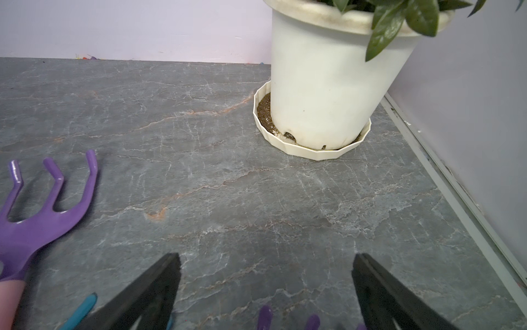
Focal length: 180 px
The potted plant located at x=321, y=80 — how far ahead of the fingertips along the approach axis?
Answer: 11.4 centimeters
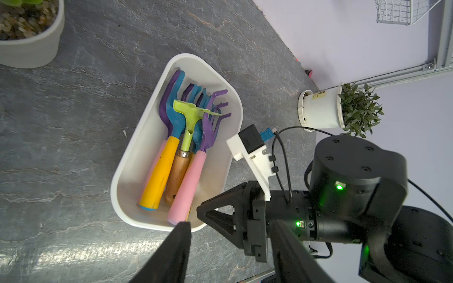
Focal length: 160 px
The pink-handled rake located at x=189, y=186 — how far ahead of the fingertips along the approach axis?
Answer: 12.1 centimeters
